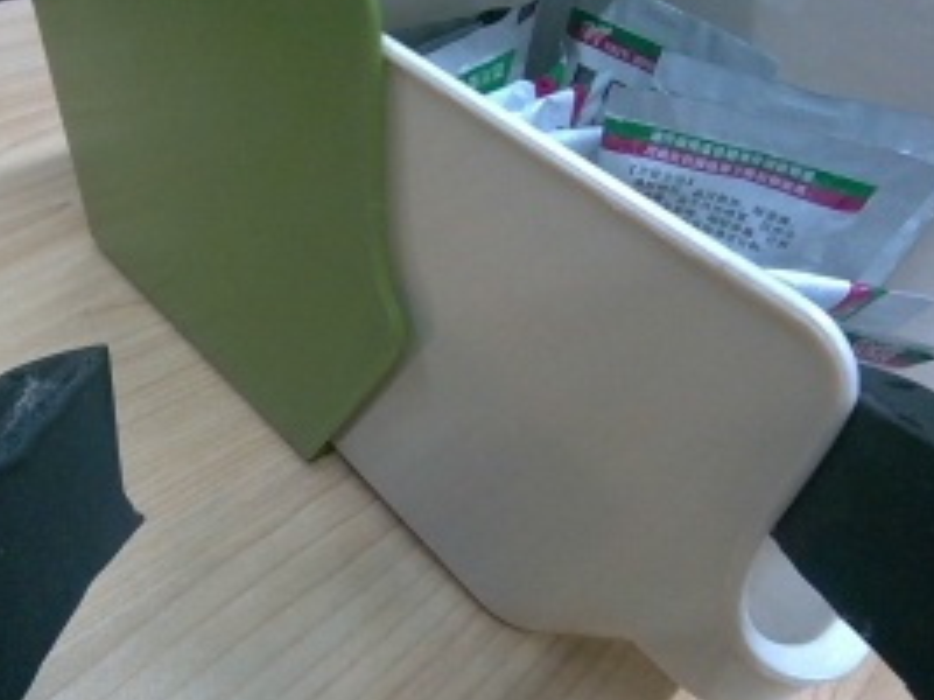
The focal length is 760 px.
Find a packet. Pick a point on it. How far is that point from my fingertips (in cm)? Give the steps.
Where the fingertips would meet: at (443, 407), depth ~ 11.2 cm
Packet: at (813, 201), depth ~ 15.4 cm
Forward = object depth - fingertip depth = 15.4 - 11.2 = 4.2 cm
Right of the fingertips ~ 8.0 cm
Down from the fingertips ~ -4.0 cm
Straight-line distance = sqrt(forward**2 + right**2 + down**2) = sqrt(4.2**2 + 8.0**2 + (-4.0)**2) = 9.9 cm
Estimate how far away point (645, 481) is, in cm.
10.1
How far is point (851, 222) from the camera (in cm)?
15.3
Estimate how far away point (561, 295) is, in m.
0.10
